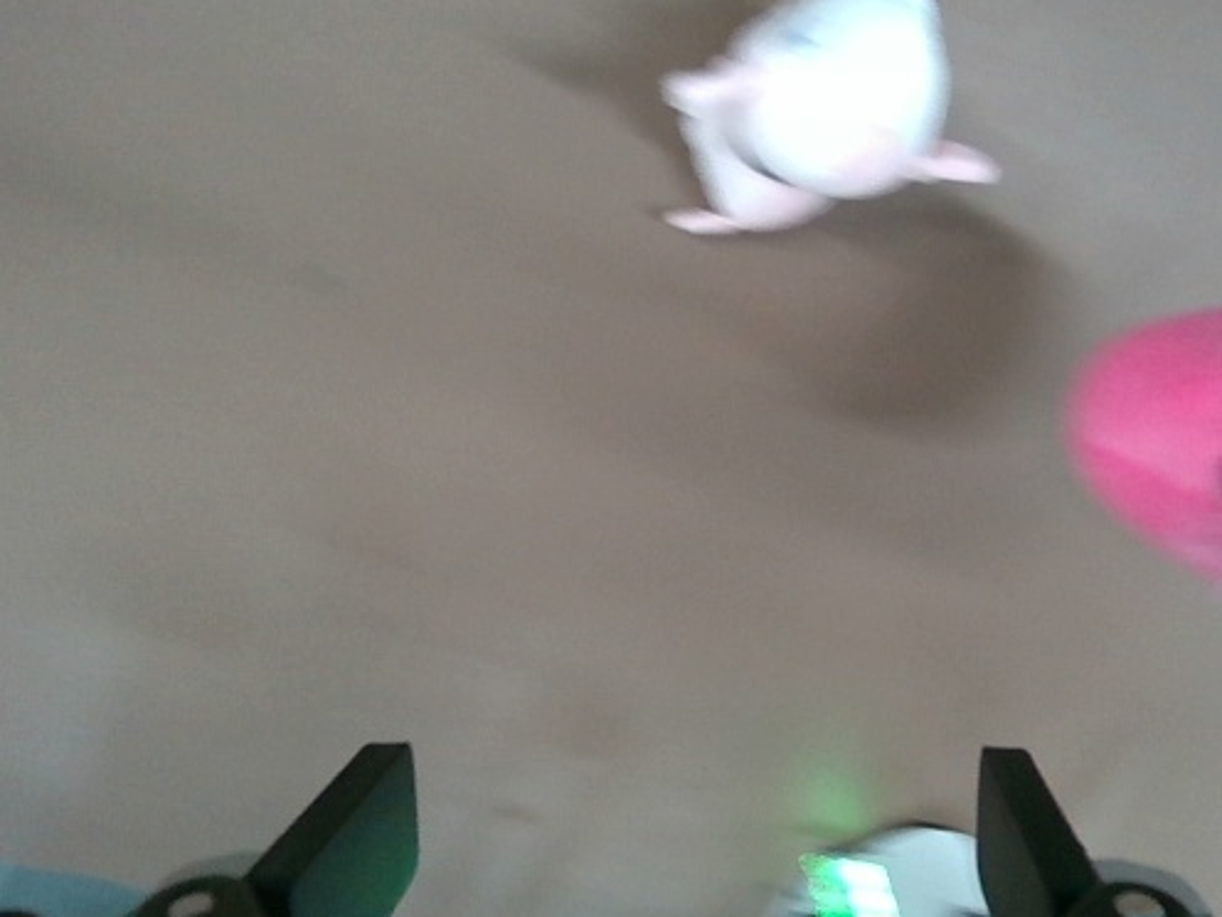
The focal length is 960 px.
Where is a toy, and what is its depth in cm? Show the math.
Location: (816, 112)
Edges: (787, 0), (833, 199)
Apparent size = √((833 − 787)² + (199 − 0)²) = 204 px
Real size ≈ 9.6 cm
Distance from the camera = focal length × real size ÷ apparent size = 960 × 9.6 ÷ 204 = 45.2 cm
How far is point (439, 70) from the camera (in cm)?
54.4
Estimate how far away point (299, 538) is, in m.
0.635
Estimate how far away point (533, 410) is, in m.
0.634
